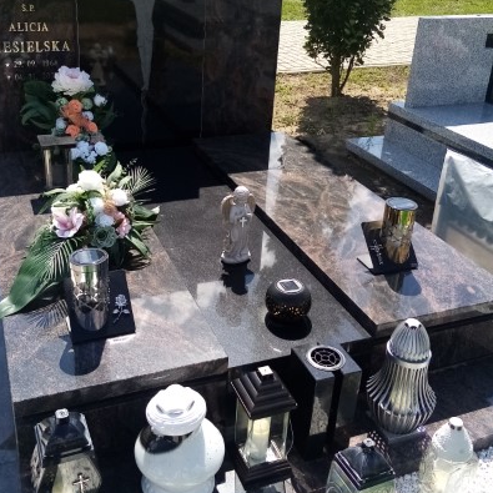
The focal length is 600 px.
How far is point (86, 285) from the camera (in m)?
1.741
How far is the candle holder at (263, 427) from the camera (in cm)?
148.9
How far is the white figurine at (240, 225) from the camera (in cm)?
205.0
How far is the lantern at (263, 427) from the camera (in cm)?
148.9
